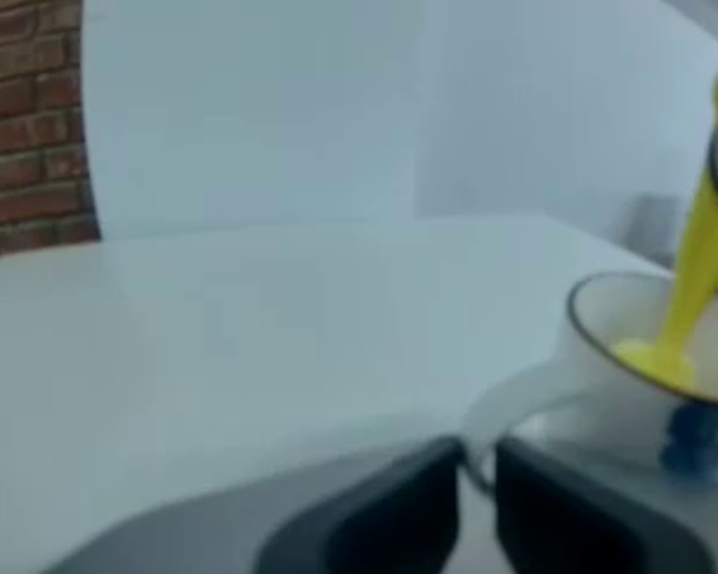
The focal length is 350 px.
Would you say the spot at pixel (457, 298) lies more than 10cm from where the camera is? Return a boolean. True
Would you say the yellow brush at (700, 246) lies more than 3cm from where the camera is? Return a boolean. True
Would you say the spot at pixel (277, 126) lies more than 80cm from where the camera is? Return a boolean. False
